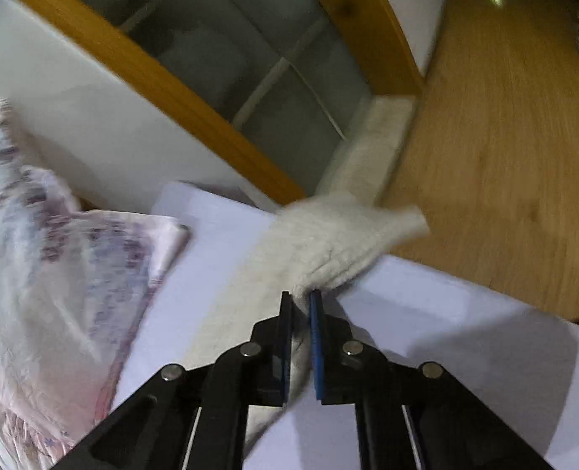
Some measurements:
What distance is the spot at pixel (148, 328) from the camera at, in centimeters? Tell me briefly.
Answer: Looking through the camera, the spot at pixel (148, 328) is about 23.3cm away.
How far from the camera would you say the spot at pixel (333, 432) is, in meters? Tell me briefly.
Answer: The distance from the camera to the spot at pixel (333, 432) is 0.104m.
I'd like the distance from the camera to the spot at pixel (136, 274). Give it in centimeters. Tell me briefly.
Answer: The depth of the spot at pixel (136, 274) is 22.9cm.
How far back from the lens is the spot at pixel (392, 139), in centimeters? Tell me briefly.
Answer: The distance from the camera to the spot at pixel (392, 139) is 94.9cm.
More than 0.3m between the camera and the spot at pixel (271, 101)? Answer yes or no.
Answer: yes
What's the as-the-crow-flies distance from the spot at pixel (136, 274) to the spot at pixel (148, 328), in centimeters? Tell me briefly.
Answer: The Euclidean distance from the spot at pixel (136, 274) to the spot at pixel (148, 328) measures 6.0cm.
